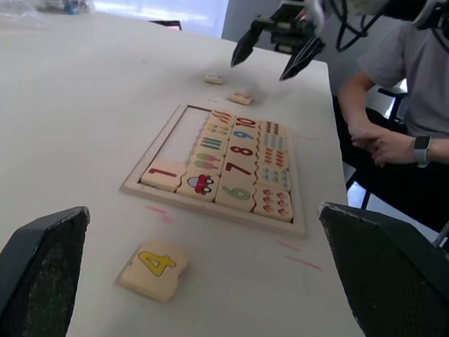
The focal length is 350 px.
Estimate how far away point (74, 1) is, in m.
0.774
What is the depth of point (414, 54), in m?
0.872
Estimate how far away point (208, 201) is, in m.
0.244
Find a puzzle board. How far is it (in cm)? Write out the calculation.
Pixel: (220, 163)
Endpoints: (151, 144), (298, 183)
Span in pixels = √((298 - 151)² + (183 - 144)²) = 152 px
Physical span ≈ 12.9 cm
Depth = focal length · physical span / span in pixels = 350 · 12.9 / 152 = 29.7 cm
